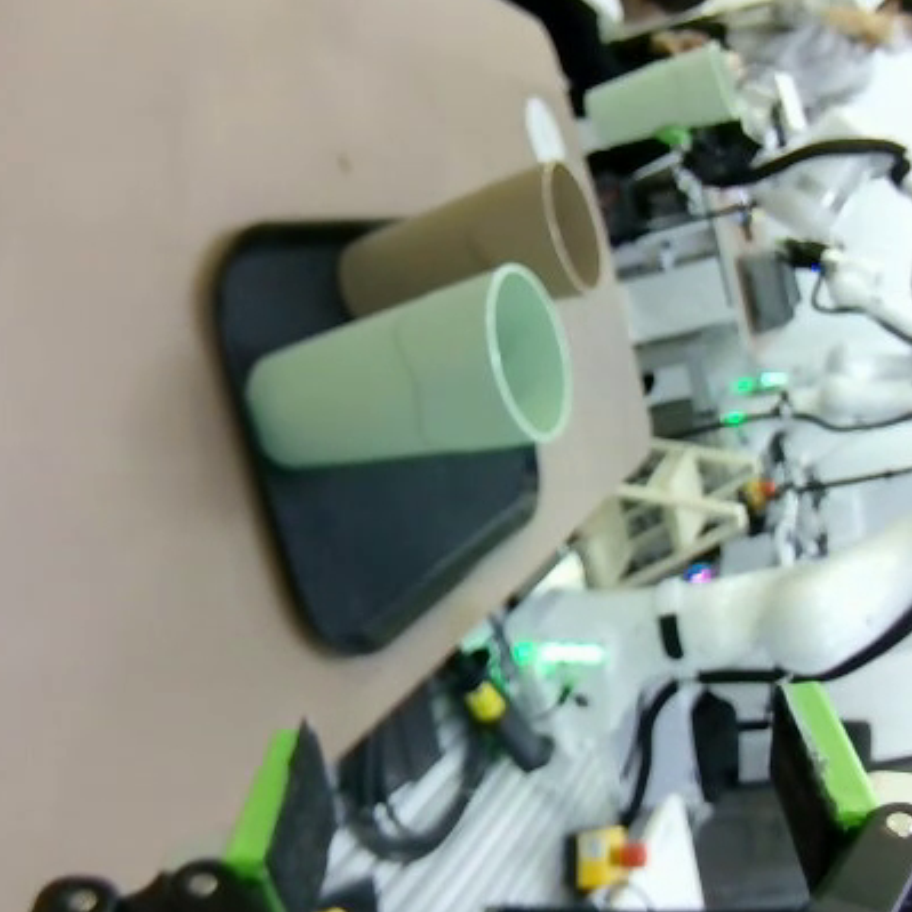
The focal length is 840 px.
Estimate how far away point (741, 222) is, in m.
2.299
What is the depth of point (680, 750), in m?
2.234
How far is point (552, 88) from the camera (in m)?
1.026
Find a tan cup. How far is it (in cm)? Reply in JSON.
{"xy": [531, 218], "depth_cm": 46.9}
